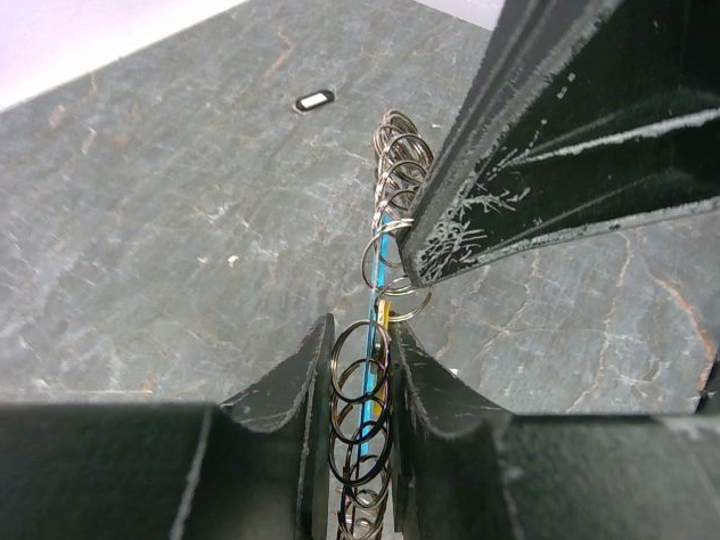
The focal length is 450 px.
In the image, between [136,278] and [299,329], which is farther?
[136,278]

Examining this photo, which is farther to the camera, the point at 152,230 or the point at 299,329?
the point at 152,230

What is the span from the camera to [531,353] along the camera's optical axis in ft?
1.097

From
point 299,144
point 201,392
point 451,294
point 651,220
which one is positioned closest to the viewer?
point 651,220

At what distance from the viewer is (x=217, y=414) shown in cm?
3.4

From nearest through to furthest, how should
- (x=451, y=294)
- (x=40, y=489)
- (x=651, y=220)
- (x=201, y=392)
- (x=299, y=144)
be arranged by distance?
(x=40, y=489) < (x=651, y=220) < (x=201, y=392) < (x=451, y=294) < (x=299, y=144)

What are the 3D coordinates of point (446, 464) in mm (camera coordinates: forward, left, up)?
(47, -9, -21)

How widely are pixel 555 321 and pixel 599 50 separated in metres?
0.295

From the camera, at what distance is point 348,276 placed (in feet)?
1.222

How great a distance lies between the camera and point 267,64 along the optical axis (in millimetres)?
555

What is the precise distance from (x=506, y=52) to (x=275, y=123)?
0.421 metres

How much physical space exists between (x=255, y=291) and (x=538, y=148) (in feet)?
0.964

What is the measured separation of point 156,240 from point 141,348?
10.3 centimetres

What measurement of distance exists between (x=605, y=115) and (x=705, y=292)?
364 mm

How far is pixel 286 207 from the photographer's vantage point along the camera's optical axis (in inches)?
16.36

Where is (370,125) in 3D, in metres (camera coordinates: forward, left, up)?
(0.489, -0.012, 0.158)

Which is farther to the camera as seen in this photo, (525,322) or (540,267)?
(540,267)

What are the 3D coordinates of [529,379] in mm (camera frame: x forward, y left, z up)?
(322, -123, -80)

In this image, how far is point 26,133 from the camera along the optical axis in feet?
1.546

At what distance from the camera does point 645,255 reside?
39.1 centimetres

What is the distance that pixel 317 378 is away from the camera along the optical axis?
96 millimetres

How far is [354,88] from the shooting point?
0.529 metres

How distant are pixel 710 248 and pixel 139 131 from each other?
574 mm
